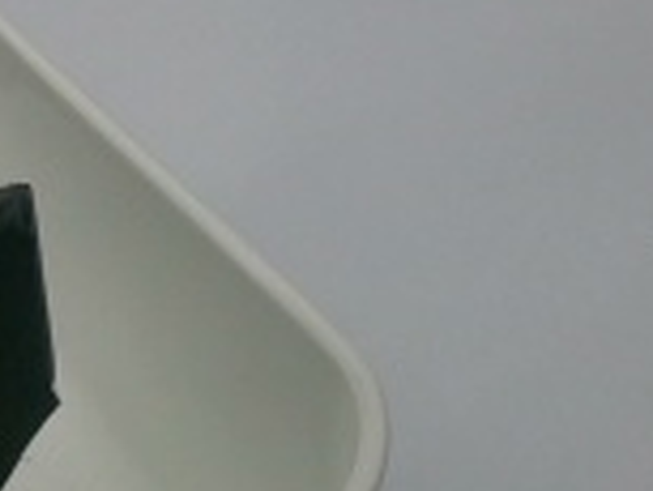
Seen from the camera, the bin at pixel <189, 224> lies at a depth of 5 inches.
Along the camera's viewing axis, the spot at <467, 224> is 11 inches out.
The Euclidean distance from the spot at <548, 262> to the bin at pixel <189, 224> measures 6 inches.
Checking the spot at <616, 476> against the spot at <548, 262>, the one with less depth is the spot at <616, 476>.
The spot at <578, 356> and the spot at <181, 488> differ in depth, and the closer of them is the spot at <181, 488>.
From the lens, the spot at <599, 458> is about 9 inches away.
